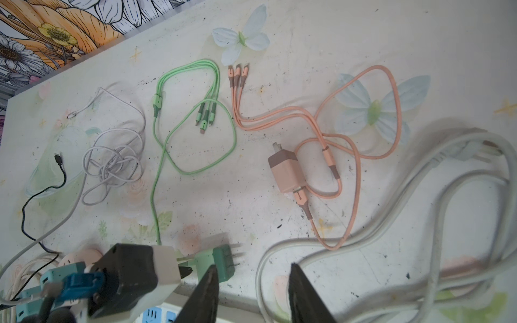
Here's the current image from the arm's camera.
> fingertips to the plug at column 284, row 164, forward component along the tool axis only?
Looking down the gripper's axis, the fingertips are behind the plug at column 284, row 164 by 133 mm.
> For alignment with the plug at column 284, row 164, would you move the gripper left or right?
To center on the plug at column 284, row 164, the arm must translate right.
